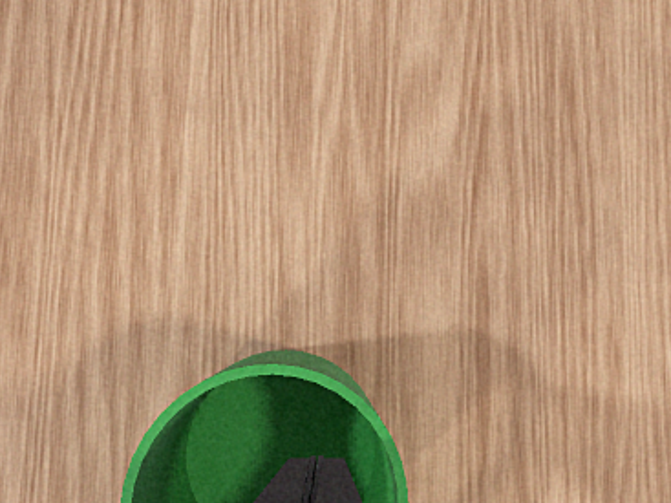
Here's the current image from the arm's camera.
hand-cam up/down offset from the gripper axis to point (456, 32) (centimeters; positive means up)	11.5
forward gap from fingertips along the tool axis to the mug located at (244, 456) (centimeters)	7.3
point (456, 32) depth along approach from the fingertips (centimeters)	16.2
the mug located at (244, 456) left-right relation to gripper	left
